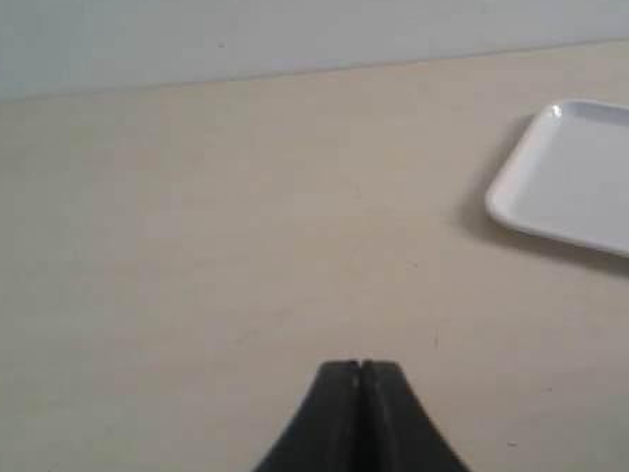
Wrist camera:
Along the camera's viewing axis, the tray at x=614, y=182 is 47.0 cm out.
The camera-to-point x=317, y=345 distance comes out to 37.1 cm.
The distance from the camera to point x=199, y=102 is 62.6 cm.
